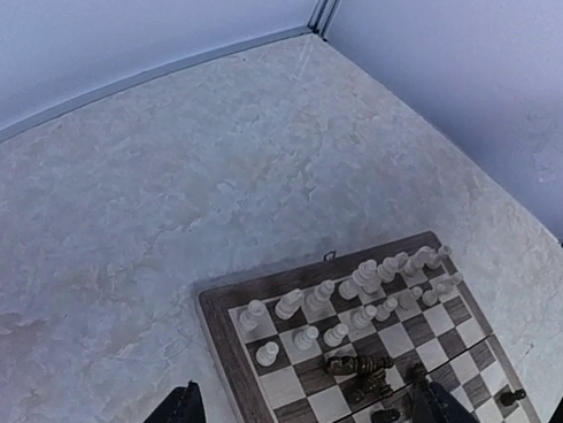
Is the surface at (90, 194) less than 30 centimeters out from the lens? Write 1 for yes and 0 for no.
0
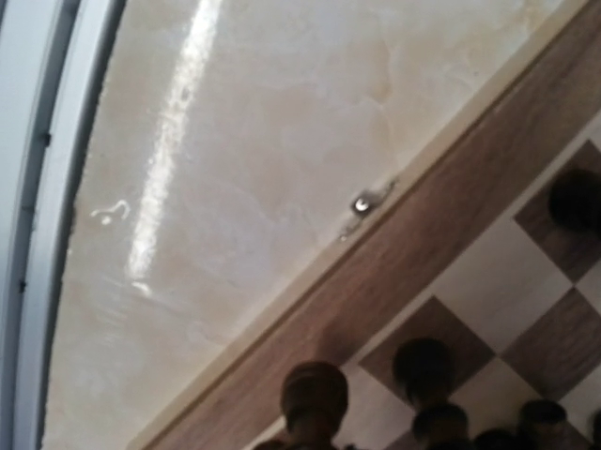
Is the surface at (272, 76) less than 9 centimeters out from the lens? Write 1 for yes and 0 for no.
0
